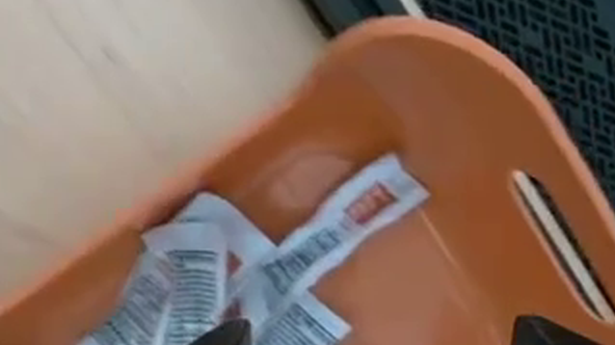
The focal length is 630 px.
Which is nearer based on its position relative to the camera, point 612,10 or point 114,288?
point 114,288

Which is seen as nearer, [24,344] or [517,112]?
[517,112]

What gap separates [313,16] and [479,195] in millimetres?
75

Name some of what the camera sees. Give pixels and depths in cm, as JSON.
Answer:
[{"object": "orange bin", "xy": [471, 133], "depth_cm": 14.7}]

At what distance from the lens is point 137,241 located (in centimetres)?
18.0

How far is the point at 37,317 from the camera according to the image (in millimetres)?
177

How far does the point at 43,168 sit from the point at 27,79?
2.5 centimetres

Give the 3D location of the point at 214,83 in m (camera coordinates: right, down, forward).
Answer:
(-0.028, -0.026, 0.191)

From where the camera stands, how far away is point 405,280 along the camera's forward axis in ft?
0.647

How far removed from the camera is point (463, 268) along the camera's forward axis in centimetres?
19.6

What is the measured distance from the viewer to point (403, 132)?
17.0cm

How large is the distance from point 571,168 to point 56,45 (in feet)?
0.467

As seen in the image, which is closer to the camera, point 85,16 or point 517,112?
point 517,112

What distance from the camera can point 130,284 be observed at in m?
0.182

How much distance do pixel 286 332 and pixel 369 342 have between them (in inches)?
1.14

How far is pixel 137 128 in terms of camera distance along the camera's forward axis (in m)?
0.187

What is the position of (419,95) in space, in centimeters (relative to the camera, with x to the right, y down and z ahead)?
(2.6, -1.7, 14.6)

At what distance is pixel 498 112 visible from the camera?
0.441ft
